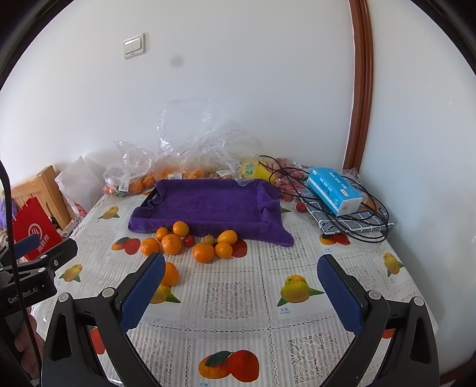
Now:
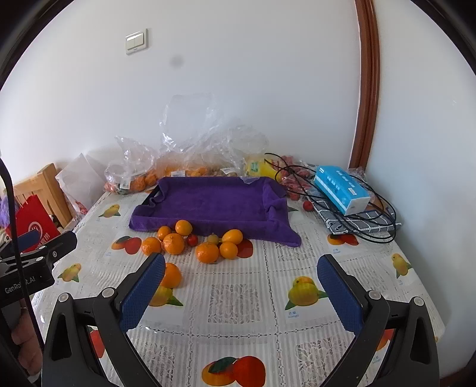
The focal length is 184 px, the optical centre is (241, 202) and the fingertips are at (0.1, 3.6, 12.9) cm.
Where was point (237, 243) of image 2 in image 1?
[231, 243]
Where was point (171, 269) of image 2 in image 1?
[169, 268]
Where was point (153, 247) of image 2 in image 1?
[152, 247]
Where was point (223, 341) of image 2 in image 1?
[218, 336]
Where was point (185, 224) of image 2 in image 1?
[182, 225]
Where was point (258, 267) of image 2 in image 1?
[252, 266]
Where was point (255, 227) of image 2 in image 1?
[249, 227]
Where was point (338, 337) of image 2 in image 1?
[329, 332]
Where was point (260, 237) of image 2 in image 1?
[254, 237]
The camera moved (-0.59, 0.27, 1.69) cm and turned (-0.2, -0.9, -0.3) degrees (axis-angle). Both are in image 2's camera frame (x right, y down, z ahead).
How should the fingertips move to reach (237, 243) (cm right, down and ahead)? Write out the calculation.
Match in image 1: (231, 243)
Lens distortion: small
Without the rotation = (231, 243) rotated by (0.2, 0.9, 0.3) degrees = (234, 242)
Disparity in x = 234 - 237 = -3 px, too small to triangulate
Estimated depth ≈ 35.1 cm
Right of the camera = (x - centre x) · depth / focal length = (237 - 241) · 35.1 / 184 = -0.8 cm
Down from the camera = (y - centre y) · depth / focal length = (243 - 202) · 35.1 / 184 = 7.8 cm
From the fingertips = (right, down, depth) - fingertips = (-0.8, 7.8, 35.1) - (0.1, 3.6, 12.9) = (-0.9, 4.2, 22.2) cm
Between the fingers? no
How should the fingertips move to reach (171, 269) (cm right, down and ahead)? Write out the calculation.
Match in image 1: (169, 268)
Lens distortion: too large to triangulate
Estimated depth ≈ 27.0 cm
Right of the camera ≈ -11.3 cm
Down from the camera ≈ 10.8 cm
From the fingertips = (right, down, depth) - fingertips = (-11.3, 10.8, 27.0) - (0.1, 3.6, 12.9) = (-11.4, 7.2, 14.1) cm
Between the fingers? no
